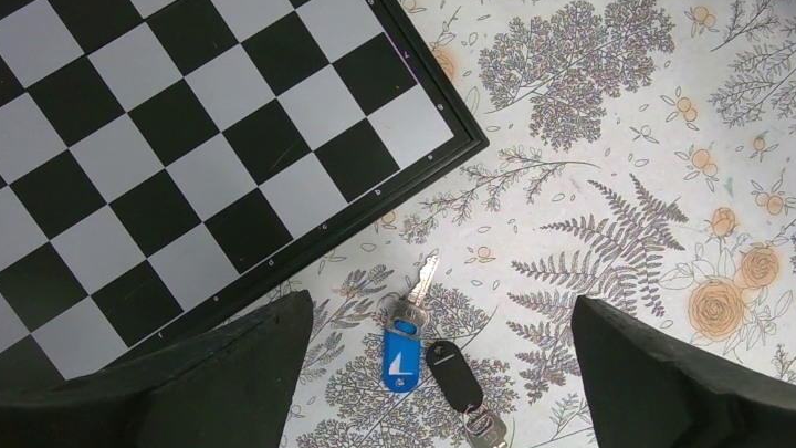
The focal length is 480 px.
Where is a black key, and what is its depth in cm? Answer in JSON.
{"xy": [454, 377], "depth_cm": 29.0}
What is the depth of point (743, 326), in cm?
31.3
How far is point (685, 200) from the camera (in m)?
0.308
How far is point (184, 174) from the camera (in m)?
0.257
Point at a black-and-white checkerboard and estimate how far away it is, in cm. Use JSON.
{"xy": [210, 114], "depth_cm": 25.8}
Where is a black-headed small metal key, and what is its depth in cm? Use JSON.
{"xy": [486, 429], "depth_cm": 29.4}
